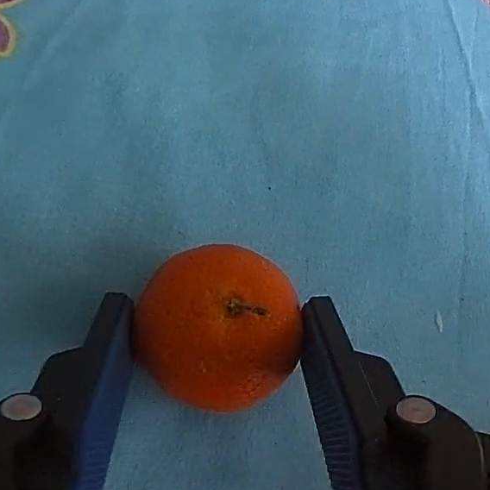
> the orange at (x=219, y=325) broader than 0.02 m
Yep
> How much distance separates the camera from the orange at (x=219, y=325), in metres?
Close to 0.106 m.
